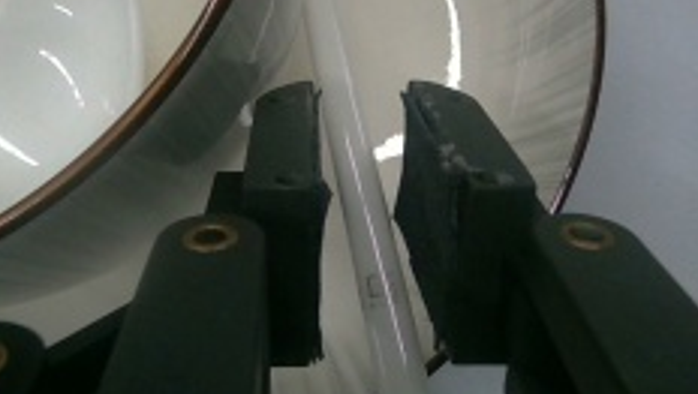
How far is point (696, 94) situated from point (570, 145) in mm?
45

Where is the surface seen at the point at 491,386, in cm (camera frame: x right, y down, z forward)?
(2.7, 3.6, 12.6)

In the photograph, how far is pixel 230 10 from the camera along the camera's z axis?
0.10 meters

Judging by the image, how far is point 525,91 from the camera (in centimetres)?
12.9

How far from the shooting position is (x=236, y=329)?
0.195 feet

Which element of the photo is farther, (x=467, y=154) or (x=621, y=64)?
(x=621, y=64)

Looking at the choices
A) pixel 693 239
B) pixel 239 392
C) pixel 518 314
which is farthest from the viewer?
pixel 693 239

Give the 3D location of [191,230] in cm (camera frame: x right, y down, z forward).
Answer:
(-1.8, 0.4, 7.4)

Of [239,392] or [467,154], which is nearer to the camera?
[239,392]

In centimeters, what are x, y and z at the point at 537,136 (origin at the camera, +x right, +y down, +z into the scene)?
(3.5, -1.1, 12.2)

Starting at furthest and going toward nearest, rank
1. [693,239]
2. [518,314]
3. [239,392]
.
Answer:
1. [693,239]
2. [518,314]
3. [239,392]

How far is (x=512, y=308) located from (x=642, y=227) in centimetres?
6.7

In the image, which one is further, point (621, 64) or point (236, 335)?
point (621, 64)

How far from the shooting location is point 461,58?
142mm

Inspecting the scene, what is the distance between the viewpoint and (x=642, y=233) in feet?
0.43

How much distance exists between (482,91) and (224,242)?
81 mm

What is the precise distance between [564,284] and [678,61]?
9.8cm

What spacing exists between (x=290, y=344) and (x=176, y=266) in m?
0.02

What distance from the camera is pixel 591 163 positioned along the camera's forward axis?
13.8cm

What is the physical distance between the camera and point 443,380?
128mm

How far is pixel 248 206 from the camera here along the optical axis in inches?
3.02

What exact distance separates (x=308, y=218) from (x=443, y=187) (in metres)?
0.02

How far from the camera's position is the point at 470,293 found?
80 mm
